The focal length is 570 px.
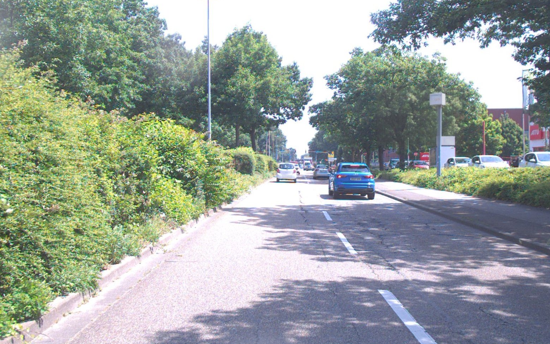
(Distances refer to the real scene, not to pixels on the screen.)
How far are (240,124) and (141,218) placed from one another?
136ft

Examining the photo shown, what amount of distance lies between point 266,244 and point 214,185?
5.39m

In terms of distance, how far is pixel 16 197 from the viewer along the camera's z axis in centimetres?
498

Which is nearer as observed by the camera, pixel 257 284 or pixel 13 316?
pixel 13 316

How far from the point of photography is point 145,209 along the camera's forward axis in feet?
36.1

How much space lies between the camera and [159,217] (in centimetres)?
1144

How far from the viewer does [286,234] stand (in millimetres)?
12607

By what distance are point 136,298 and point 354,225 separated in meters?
8.92

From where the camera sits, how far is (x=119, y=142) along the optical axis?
405 inches

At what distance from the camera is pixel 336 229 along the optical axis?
1370cm

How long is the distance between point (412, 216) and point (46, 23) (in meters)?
17.6

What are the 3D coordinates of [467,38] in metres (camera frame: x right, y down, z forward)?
(7.66, -5.06, 22.61)

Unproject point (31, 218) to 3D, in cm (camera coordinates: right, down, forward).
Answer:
(-217, 39, 511)

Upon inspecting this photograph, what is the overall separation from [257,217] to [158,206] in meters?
5.35

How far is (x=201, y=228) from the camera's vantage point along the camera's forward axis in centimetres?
1347

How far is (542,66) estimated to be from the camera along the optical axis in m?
16.8

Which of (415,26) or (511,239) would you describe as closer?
(511,239)

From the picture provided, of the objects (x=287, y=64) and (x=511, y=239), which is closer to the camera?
(x=511, y=239)

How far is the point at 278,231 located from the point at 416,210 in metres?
7.57

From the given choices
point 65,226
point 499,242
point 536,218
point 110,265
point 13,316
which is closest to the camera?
point 13,316

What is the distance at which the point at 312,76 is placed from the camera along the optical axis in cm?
6364

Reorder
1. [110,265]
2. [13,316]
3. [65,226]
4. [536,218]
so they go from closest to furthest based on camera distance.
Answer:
[13,316]
[65,226]
[110,265]
[536,218]

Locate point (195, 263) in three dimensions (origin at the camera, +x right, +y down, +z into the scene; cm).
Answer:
(-122, 134, 882)
